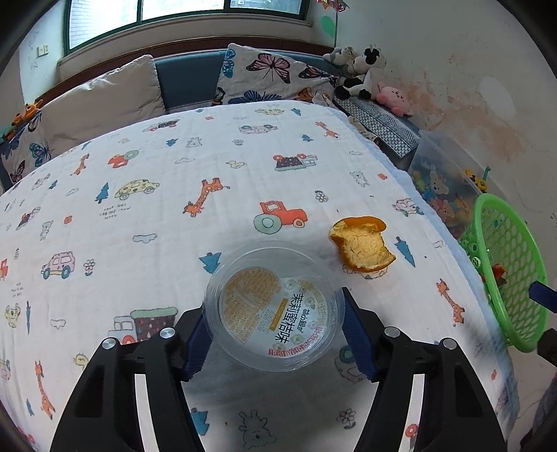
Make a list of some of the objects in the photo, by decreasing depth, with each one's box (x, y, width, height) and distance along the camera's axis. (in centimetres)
black and white plush toy: [335, 46, 51, 54]; 79.3 cm
pink plush toy: [376, 82, 37, 35]; 77.7 cm
butterfly print pillow: [213, 43, 124, 62]; 73.6 cm
clear plastic storage box: [408, 131, 79, 108]; 56.7 cm
orange peel: [330, 216, 66, 57]; 15.4 cm

